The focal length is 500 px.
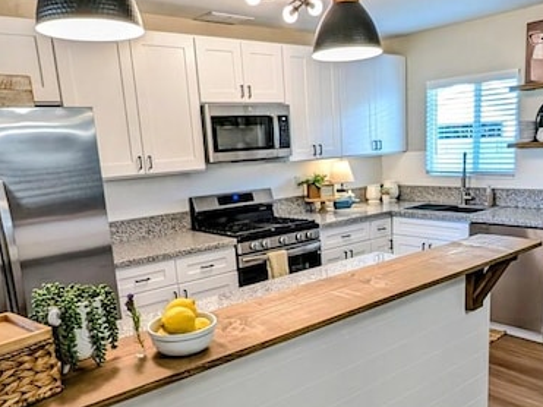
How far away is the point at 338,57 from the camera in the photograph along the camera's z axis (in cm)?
215

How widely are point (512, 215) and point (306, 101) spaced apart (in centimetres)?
189

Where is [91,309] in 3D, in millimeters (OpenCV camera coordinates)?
(-417, 250, 1169)

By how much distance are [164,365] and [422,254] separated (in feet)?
4.58

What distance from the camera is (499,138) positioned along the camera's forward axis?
4.27m

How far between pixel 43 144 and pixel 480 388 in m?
2.49

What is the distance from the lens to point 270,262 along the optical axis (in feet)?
9.24

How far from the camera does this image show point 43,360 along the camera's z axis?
41.8 inches

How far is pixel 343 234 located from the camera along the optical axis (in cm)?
415

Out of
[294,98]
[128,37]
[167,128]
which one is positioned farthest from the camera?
[294,98]

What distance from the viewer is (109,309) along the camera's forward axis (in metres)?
1.21

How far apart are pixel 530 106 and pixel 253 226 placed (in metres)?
2.44

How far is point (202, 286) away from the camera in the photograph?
11.0 ft

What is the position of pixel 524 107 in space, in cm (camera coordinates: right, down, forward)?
(207, -77, 406)

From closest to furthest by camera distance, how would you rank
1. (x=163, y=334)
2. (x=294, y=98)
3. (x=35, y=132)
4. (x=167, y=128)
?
1. (x=163, y=334)
2. (x=35, y=132)
3. (x=167, y=128)
4. (x=294, y=98)

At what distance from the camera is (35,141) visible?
2590 mm

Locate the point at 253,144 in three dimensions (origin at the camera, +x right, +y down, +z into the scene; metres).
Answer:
(-0.12, -0.44, 3.87)

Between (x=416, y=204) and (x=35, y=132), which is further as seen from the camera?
(x=416, y=204)

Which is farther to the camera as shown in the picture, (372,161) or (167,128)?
(372,161)

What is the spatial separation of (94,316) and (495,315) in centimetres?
356

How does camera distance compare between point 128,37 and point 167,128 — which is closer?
point 128,37

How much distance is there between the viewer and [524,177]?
13.5 feet

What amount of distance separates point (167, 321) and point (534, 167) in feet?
12.3
